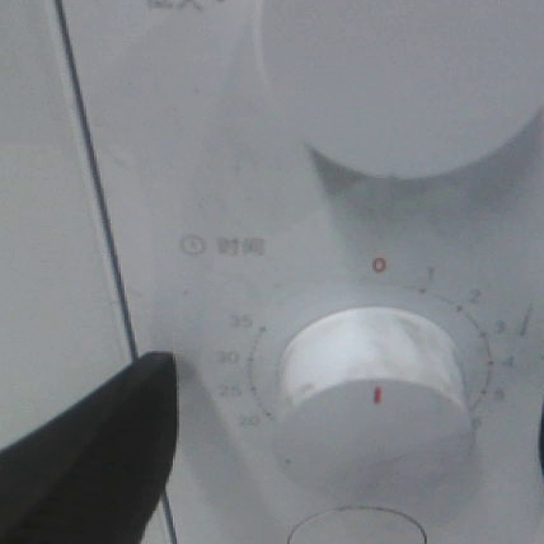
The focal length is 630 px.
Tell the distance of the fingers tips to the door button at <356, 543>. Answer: 61mm.
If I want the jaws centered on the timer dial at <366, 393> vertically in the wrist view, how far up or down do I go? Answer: Up by 9mm.
